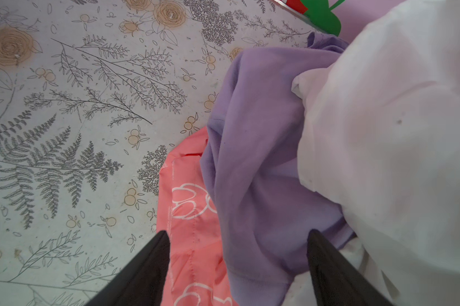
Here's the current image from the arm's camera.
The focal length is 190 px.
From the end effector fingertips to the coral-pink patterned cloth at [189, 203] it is ten centimetres.
